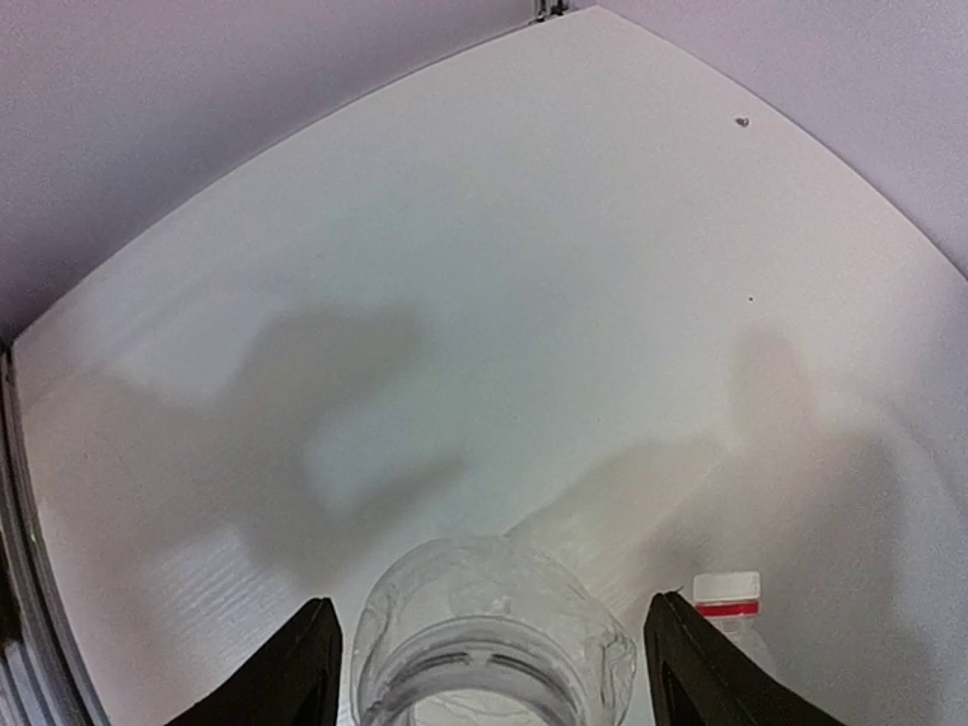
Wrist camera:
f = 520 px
### By how much, and which way, is the white cap near [714, 586] off to the side of the gripper? No need to be exact. Spell it out.
right: four inches

### Looking at this photo, what's the depth of the white cap near [714, 586]? No need to be exact. Spell it out.
eight inches

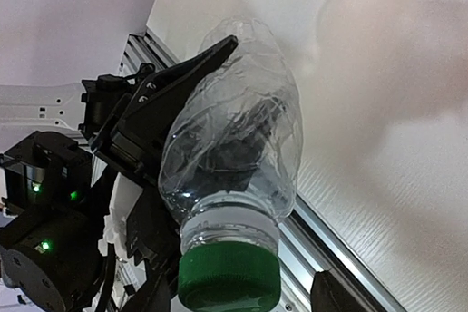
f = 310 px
### Looking at this photo, what's the depth of the green cap near [229, 280]? No need to be exact. Spell it out.
three inches

